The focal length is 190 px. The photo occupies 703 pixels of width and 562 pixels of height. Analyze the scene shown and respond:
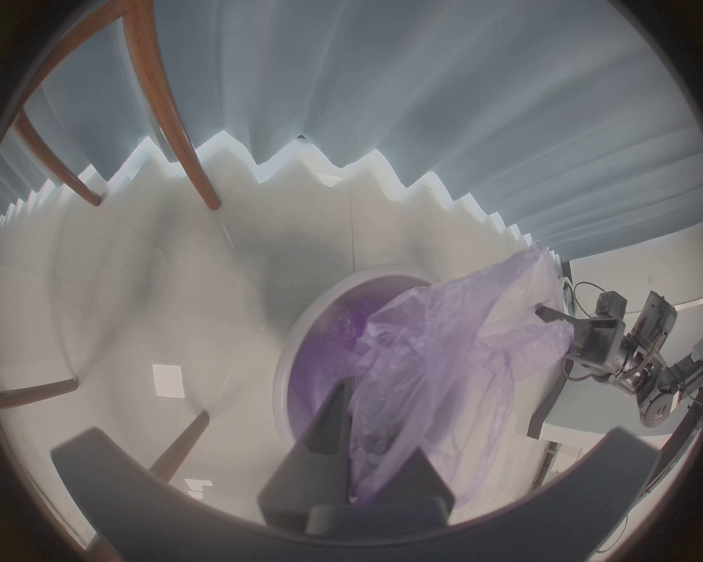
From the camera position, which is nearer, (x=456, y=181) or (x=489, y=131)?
(x=489, y=131)

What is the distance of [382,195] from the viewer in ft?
1.619

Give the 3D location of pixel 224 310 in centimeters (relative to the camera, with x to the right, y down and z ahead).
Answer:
(-23.8, 5.5, 31.2)

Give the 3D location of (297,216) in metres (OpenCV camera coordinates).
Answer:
(-0.119, -0.143, 0.394)

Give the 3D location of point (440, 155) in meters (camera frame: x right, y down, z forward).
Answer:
(0.204, -0.289, 0.361)

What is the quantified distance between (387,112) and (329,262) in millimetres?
336

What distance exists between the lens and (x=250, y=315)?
33.0 cm

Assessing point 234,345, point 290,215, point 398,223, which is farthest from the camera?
point 398,223

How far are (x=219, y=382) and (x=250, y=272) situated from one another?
221 millimetres

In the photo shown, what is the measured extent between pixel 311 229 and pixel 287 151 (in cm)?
22.6

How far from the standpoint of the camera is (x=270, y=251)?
362 mm

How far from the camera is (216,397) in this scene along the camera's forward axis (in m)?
0.278

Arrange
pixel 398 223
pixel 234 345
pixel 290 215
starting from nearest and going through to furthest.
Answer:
1. pixel 234 345
2. pixel 290 215
3. pixel 398 223

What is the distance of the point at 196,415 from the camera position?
25.4 cm

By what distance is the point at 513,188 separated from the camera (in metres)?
0.487

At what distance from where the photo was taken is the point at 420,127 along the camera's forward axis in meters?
0.341

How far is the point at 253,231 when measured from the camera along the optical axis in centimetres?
35.4

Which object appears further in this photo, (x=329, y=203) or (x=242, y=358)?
(x=329, y=203)

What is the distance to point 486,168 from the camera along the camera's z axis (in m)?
0.416

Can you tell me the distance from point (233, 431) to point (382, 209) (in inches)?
24.37

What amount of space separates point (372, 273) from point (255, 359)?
1.007 ft

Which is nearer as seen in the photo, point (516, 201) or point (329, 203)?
point (329, 203)

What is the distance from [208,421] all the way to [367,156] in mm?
750
